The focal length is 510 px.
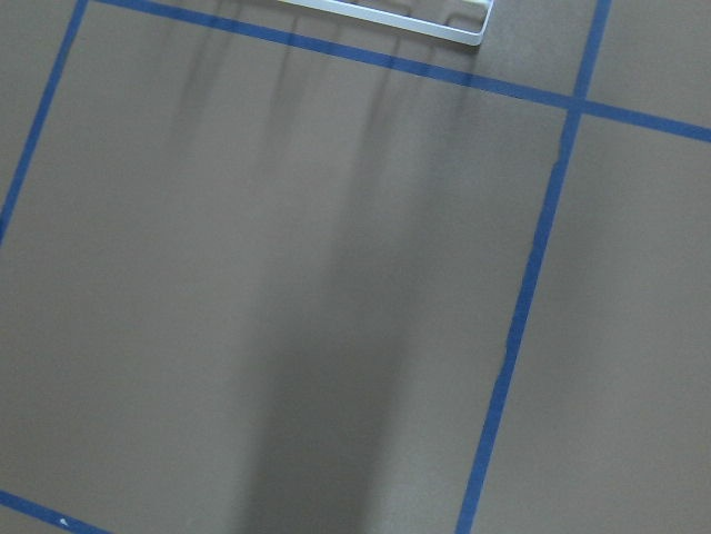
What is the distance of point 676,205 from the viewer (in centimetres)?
35.7

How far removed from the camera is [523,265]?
363 mm

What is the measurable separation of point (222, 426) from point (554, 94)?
342 mm

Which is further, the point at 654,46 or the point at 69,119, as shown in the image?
the point at 69,119

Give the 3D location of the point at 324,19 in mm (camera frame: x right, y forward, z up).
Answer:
(-25, 398, 190)

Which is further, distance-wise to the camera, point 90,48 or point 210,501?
point 90,48

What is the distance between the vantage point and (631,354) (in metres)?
0.350

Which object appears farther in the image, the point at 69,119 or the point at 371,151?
the point at 69,119

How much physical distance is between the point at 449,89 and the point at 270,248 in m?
0.178

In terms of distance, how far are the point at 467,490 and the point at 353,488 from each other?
0.256ft

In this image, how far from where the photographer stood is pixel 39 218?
40.6cm

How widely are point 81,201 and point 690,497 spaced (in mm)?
486

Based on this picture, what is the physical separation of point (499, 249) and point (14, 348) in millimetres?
375

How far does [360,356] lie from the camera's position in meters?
0.369

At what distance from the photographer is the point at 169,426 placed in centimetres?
37.8

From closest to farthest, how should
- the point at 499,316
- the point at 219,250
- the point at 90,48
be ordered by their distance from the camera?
the point at 499,316 < the point at 219,250 < the point at 90,48

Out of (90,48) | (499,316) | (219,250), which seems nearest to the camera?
(499,316)

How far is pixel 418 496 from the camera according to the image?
35.5 centimetres

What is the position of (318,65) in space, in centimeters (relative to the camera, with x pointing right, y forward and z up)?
(-3.0, 39.5, 15.4)

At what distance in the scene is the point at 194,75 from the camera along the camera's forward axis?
404 mm

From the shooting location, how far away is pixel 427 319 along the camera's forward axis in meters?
0.367

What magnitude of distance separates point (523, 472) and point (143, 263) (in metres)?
0.314

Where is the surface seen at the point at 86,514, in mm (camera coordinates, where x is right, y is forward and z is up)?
(-200, 378, -184)
